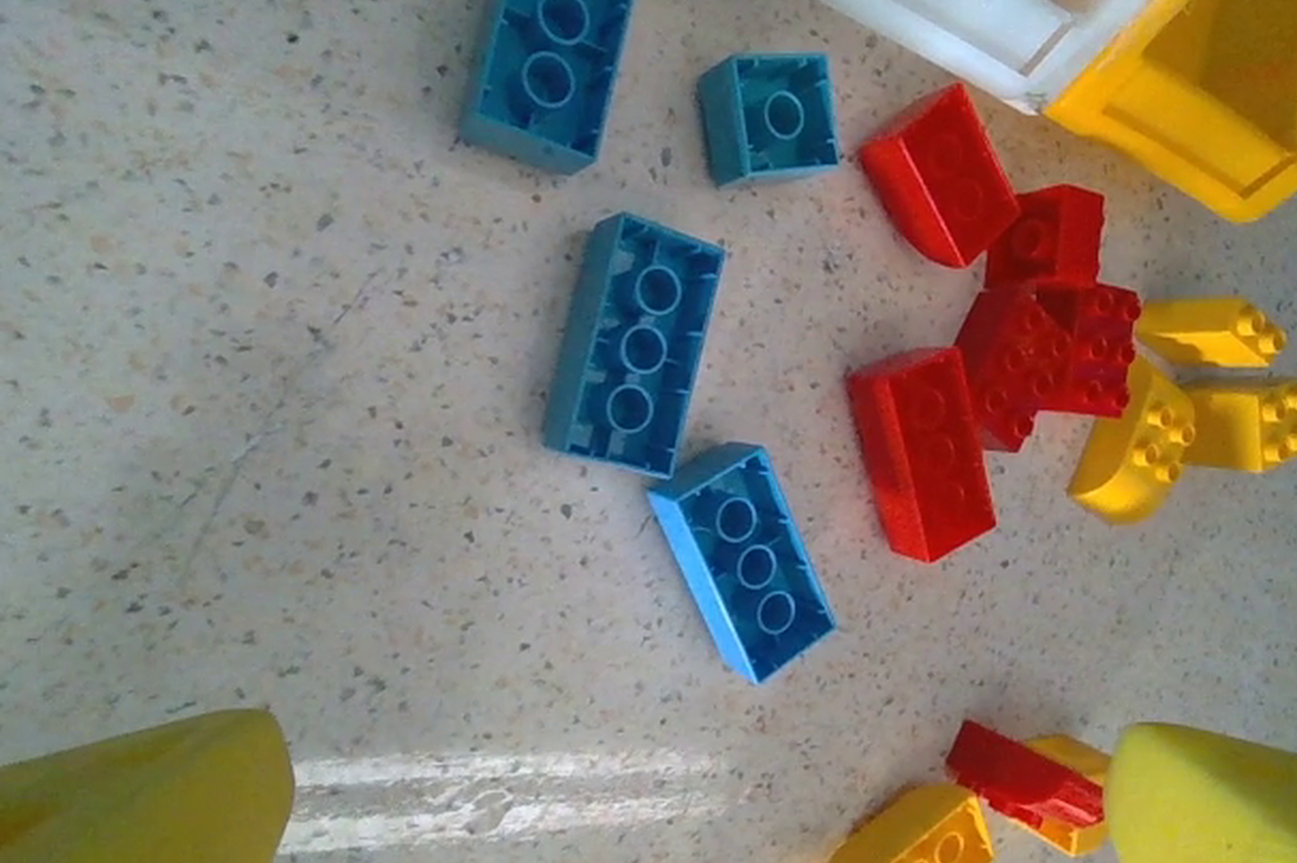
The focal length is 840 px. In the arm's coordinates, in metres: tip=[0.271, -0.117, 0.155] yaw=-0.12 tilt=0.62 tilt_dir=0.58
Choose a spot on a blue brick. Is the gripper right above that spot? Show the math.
Blue brick: pixel (740, 562)
Going straight down, the gripper lands at: (435, 542)
Offset right in the picture ≈ 0.080 m
Offset up in the picture ≈ -0.010 m
Picture right, in the arm's axes = (cos(yaw), sin(yaw)) = (cos(-0.12), sin(-0.12)) = (0.993, -0.120)
Picture up, in the arm's axes = (-sin(yaw), cos(yaw)) = (0.120, 0.993)
Move = offset right * picture right + offset up * picture up = 0.080 * (0.993, -0.120) + (-0.010) * (0.120, 0.993) = (0.078, -0.020) m
Target = tip + move = (0.271, -0.117) + (0.078, -0.020) = (0.349, -0.137) m
Distance to move = sqrt(0.078^2 + (-0.020)^2) = 0.081 m
Lined up (within 0.02 m)? 0.081 >= 0.02, so no
